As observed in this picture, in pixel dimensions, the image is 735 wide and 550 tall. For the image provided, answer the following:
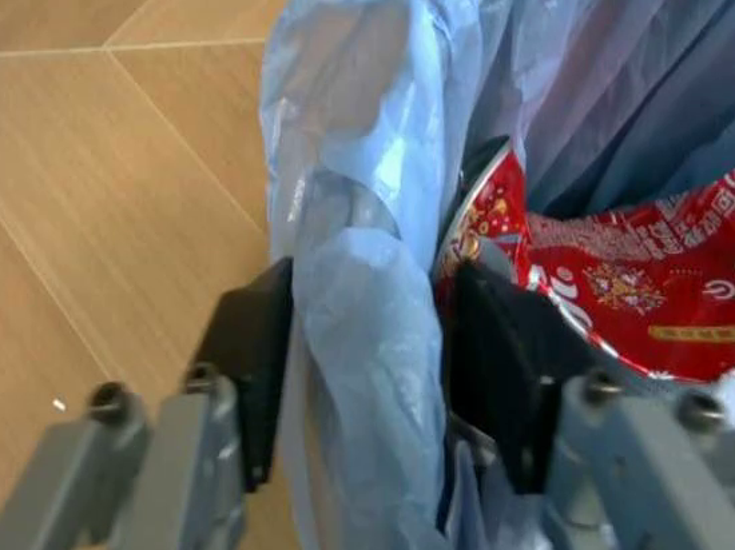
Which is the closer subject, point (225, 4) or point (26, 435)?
point (26, 435)

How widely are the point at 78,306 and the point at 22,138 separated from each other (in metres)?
0.142

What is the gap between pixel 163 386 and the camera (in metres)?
0.329

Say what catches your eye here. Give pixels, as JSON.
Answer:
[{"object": "trash bin", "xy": [368, 314]}, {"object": "red wrapper", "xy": [615, 278]}]

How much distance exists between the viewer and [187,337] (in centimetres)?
34.0

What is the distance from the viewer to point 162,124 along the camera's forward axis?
386 mm

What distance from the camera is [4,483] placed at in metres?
0.307

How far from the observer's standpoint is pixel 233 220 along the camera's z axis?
0.365 m

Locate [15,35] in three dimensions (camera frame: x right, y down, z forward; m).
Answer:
(-0.344, -0.176, 0.407)

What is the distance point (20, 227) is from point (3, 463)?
148mm

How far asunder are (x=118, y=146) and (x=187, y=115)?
2.56 inches

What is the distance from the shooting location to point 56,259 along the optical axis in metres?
0.351

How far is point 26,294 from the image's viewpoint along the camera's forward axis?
0.343 m

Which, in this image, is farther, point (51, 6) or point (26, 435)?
point (51, 6)

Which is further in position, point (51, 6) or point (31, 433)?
point (51, 6)

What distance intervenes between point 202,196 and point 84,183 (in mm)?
107

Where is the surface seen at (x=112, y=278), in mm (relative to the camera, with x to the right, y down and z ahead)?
(-212, 2, 350)

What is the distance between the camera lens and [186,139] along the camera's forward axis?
1.256 feet
